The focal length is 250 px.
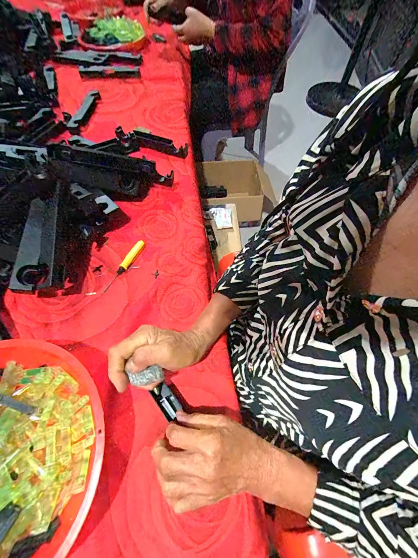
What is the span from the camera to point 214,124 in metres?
1.113

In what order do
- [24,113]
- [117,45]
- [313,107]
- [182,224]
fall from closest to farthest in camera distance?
[182,224] < [24,113] < [117,45] < [313,107]

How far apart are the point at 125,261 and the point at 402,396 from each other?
1.404 ft

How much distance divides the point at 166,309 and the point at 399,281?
0.329 metres

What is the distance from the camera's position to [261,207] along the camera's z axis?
1.125 meters

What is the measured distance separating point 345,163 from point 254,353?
245 millimetres

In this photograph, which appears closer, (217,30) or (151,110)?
(151,110)

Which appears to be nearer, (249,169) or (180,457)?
(180,457)

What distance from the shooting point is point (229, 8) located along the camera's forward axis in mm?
816

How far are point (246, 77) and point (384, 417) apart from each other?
1.141m

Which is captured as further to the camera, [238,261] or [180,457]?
[238,261]

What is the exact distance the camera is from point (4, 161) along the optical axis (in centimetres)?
46.2

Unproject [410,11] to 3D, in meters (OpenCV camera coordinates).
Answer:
(1.258, -1.670, 1.574)

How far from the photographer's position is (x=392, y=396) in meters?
0.166

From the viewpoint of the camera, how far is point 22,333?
15.57 inches

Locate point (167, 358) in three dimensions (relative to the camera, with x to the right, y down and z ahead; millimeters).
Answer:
(-46, 89, 281)

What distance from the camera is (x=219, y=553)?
0.897 feet

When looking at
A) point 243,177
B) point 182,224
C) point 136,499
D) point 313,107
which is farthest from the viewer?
point 313,107

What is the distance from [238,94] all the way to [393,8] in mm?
1502

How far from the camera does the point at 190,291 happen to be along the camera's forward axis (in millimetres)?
447

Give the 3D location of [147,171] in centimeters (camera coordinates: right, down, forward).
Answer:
(-13.3, -23.3, 54.4)

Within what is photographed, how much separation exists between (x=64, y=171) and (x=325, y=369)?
1.674ft

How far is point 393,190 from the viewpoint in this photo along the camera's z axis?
0.554 feet
